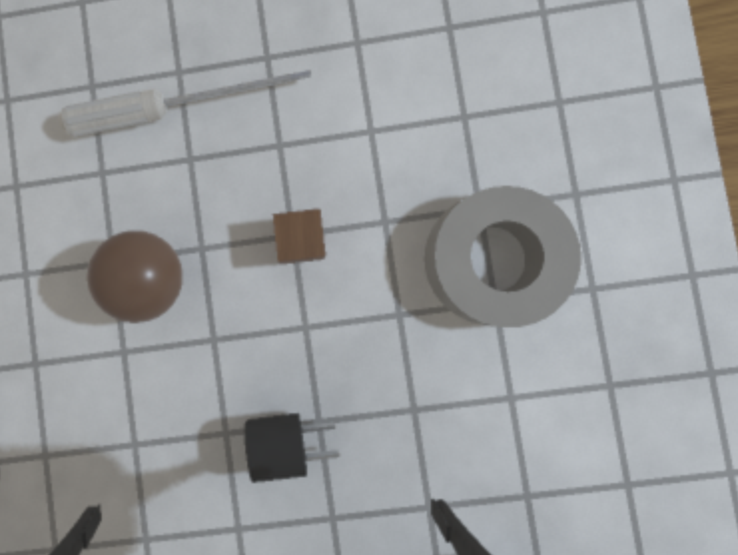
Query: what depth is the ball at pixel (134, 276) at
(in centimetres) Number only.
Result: 19.2
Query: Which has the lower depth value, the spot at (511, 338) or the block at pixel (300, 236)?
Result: block at pixel (300, 236)
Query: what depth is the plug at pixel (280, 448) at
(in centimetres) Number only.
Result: 21.6
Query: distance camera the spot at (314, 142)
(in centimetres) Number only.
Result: 24.9
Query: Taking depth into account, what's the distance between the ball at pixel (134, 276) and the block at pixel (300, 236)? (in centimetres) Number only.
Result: 7.5
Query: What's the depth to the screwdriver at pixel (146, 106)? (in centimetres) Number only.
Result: 22.2
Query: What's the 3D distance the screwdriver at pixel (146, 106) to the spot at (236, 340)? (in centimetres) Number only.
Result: 12.2
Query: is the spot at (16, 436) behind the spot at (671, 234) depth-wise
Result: no
